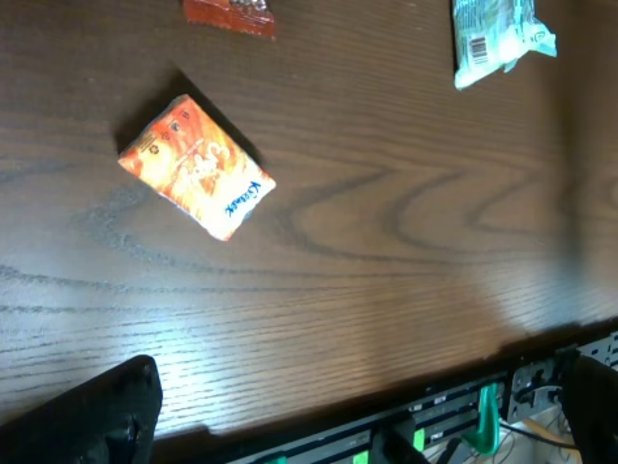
Which vertical edge of the picture, left or right, is furthest from the teal packet at (501, 31)? Answer: left
Which way should the camera turn, left or right, for the teal packet at (501, 31) to leave the frame before whatever is at the centre of the current view does? Answer: left
Which way does the barcode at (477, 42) travel if it's shoved inward, toward the photo's middle, right or left? Answer: left
